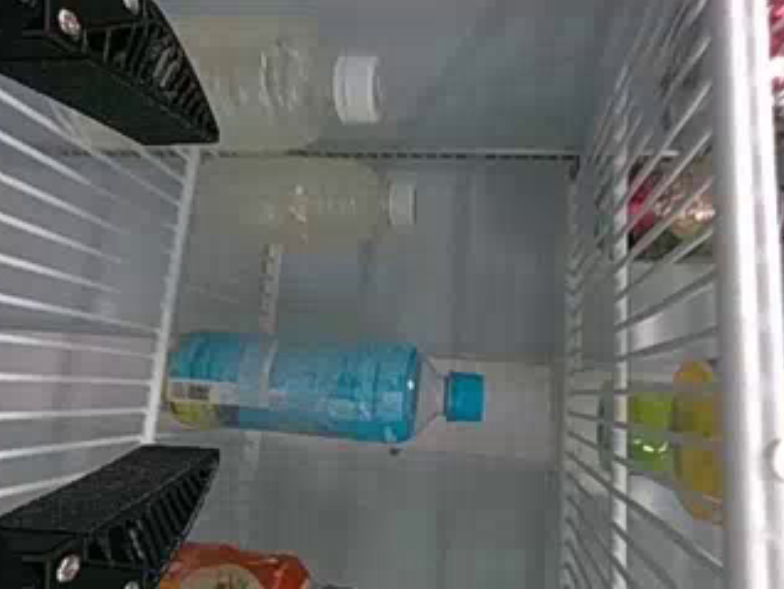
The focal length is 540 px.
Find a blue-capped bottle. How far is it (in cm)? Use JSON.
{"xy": [366, 390], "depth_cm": 31.7}
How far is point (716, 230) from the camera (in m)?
0.148
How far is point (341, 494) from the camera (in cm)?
48.8
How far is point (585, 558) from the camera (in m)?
0.365
